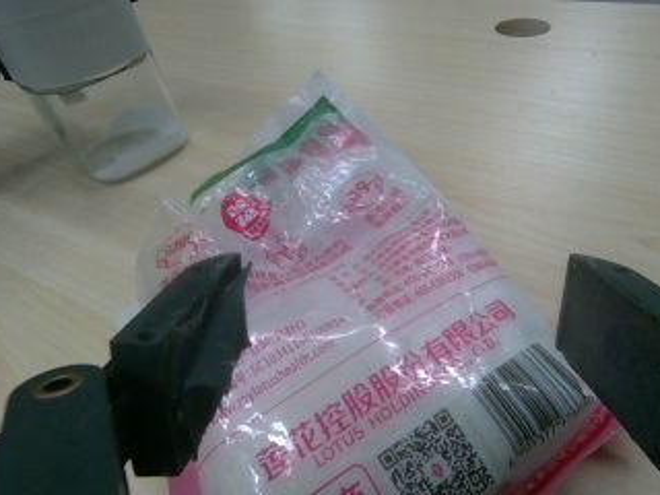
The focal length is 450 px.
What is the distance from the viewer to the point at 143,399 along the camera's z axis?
0.222 ft

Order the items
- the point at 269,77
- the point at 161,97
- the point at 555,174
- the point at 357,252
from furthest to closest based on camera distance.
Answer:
the point at 269,77 → the point at 161,97 → the point at 555,174 → the point at 357,252

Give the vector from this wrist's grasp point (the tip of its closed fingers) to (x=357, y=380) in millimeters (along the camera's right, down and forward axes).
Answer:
(-9, 28, 6)

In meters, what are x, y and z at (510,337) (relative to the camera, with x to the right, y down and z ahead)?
(0.052, 0.026, 0.125)

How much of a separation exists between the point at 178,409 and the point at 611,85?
1.173 ft

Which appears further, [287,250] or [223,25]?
[223,25]

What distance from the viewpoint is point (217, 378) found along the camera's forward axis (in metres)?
0.081

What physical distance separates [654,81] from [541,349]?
290 mm

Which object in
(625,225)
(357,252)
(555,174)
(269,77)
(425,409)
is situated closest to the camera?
(425,409)

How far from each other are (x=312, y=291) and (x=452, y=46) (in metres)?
0.337

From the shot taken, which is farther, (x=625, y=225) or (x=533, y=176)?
(x=533, y=176)

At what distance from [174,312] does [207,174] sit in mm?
242

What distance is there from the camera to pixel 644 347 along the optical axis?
70 mm

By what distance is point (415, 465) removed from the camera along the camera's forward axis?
0.105m

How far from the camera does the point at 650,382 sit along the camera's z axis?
0.068 m

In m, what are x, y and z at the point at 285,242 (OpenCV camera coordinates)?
(-0.018, -0.002, 0.187)

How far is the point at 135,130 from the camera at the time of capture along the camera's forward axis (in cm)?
29.0

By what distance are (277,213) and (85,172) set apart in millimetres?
187

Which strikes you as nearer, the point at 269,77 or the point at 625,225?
the point at 625,225

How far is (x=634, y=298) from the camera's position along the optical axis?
0.240 ft

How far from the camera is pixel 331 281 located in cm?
15.2

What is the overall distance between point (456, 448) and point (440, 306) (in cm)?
4.0

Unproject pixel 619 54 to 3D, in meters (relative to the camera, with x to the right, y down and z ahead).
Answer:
(0.231, -0.154, 0.340)

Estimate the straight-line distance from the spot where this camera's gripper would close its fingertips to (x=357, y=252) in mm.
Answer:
55

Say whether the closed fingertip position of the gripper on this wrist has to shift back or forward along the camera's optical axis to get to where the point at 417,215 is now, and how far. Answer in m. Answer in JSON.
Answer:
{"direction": "forward", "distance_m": 0.060}

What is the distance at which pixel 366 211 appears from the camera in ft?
0.599

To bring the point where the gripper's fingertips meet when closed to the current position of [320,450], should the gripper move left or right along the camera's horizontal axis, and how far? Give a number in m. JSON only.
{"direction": "left", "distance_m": 0.019}
